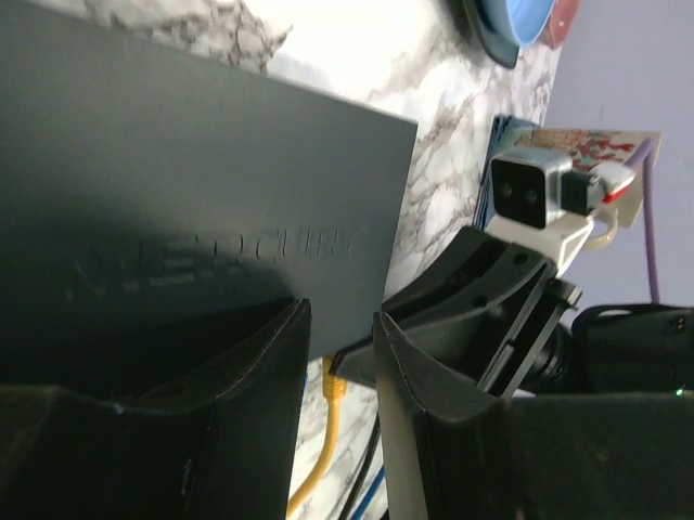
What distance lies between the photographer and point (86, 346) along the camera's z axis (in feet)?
0.32

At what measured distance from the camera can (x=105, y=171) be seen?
9.0 cm

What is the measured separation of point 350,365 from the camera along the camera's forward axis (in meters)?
0.19

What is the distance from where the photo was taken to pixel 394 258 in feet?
0.98

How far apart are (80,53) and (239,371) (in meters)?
0.07

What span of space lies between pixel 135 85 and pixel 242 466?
0.08 meters

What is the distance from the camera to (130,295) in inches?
4.06

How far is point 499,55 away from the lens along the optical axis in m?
0.31

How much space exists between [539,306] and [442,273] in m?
0.06

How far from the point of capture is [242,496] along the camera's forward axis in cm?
8.0

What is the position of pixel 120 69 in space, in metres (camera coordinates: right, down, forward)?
(-0.047, -0.040, 0.086)

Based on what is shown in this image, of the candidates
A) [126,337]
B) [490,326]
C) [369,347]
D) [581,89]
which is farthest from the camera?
[581,89]

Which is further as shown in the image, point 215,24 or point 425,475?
point 215,24

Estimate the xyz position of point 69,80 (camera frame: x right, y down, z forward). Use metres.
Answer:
(-0.053, -0.035, 0.079)

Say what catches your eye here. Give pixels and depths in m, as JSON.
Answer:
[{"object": "yellow plug", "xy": [333, 379], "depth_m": 0.201}]

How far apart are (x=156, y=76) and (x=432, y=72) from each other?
0.22 metres

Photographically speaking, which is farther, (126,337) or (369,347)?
(369,347)

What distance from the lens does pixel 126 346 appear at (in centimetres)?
10.6
